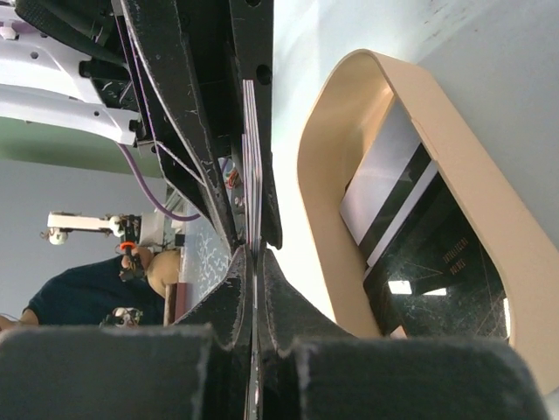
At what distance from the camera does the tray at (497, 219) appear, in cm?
14.0 centimetres

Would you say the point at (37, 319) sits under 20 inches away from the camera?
nope

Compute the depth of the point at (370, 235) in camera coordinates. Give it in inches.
8.8 inches

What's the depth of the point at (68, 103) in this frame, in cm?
37.9 centimetres

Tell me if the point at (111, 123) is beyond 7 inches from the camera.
yep

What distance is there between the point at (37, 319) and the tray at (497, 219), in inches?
50.9 inches

